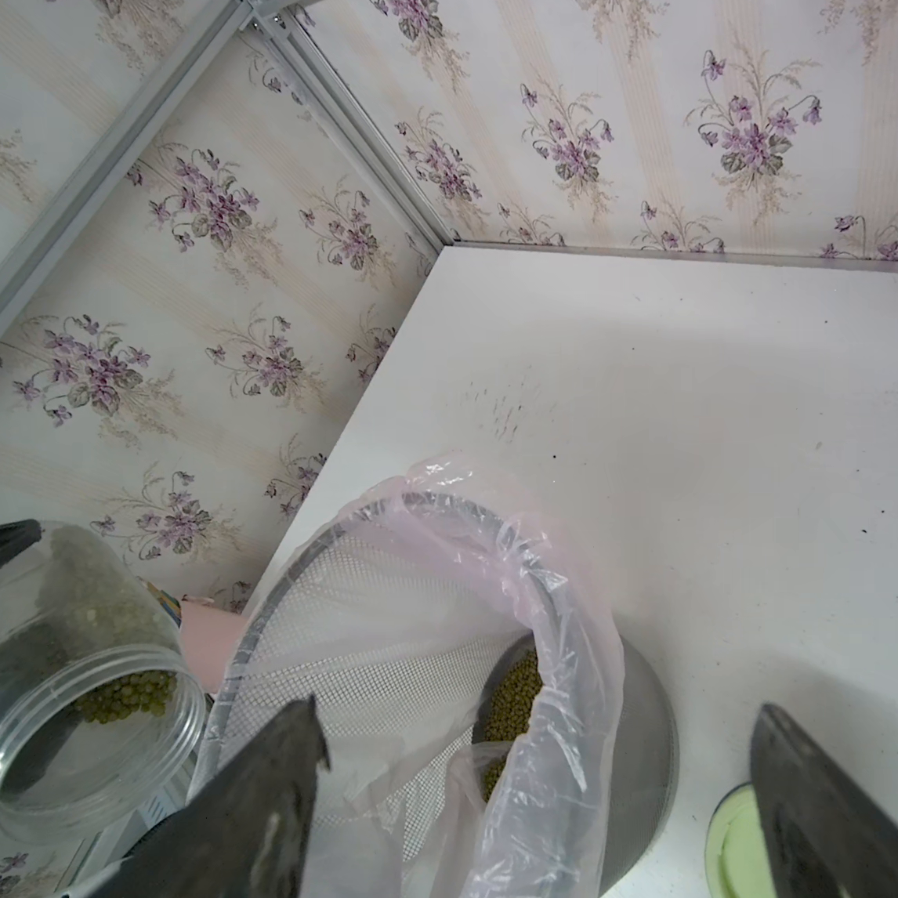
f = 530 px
if the hand moves 0.04 m straight ahead, does it still fall short of the jar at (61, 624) yes
What lateral offset do the fingertips have to make up to be aligned with the jar in meters? Roughly is fine. Estimate: 0.18 m left.
